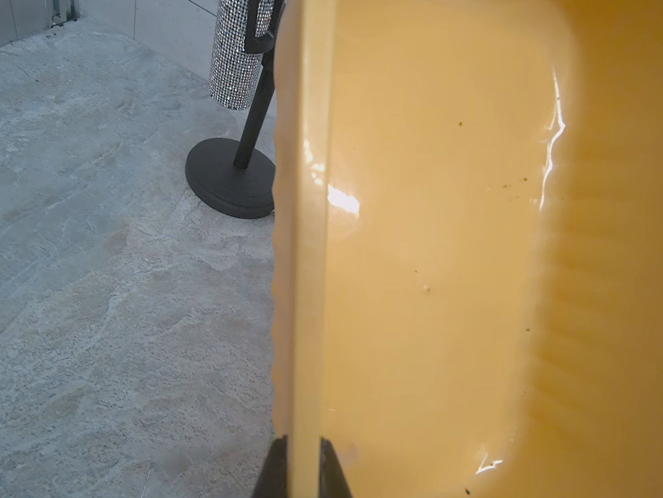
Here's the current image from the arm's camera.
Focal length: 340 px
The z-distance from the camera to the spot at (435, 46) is 5.7 in.
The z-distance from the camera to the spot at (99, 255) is 9.9 in.
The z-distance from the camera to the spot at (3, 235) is 9.0 in.
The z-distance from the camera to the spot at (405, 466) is 6.4 in.
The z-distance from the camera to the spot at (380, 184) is 5.6 in.
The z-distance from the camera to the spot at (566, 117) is 6.6 in.
